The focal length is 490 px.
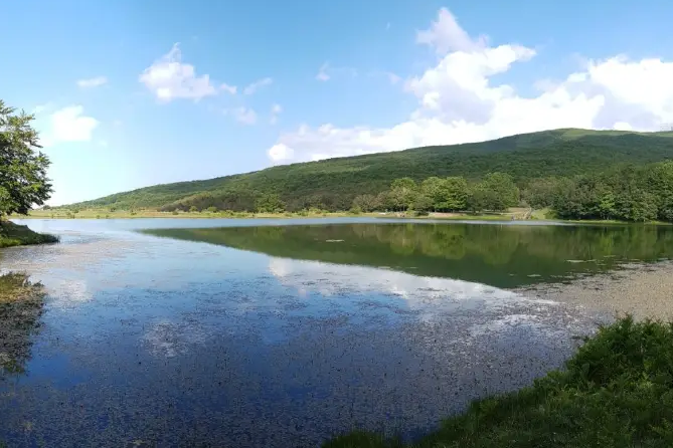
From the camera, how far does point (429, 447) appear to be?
10.1m

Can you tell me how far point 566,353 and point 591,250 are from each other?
43.4 metres

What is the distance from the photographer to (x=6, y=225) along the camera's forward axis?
62.9m

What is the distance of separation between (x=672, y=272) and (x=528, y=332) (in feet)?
80.5

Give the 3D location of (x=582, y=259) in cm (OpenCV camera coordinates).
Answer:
(2337, 343, 4676)

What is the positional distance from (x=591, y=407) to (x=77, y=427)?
37.8ft

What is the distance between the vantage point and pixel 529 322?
21811mm

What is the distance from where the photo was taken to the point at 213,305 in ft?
83.3

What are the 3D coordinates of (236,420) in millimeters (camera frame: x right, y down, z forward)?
(-2429, 4810, 11898)

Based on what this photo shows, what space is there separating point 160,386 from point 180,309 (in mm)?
10640

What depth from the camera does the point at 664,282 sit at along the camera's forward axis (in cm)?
3230

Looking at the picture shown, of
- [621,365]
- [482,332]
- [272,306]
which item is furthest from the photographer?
[272,306]

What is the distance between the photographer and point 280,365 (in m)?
16.1

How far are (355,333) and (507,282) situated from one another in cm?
1677

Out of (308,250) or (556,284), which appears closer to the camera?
(556,284)

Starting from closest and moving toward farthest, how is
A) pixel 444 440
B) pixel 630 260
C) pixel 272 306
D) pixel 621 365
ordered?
1. pixel 444 440
2. pixel 621 365
3. pixel 272 306
4. pixel 630 260

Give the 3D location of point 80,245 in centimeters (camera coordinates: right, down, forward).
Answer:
(-3064, 265, 5863)

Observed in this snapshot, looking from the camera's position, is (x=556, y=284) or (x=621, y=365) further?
(x=556, y=284)

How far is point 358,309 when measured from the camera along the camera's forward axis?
80.8ft

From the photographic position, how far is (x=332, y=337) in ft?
64.4

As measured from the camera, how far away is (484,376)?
15066 millimetres

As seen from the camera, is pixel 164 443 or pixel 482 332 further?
pixel 482 332

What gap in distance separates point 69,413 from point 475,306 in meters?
19.1
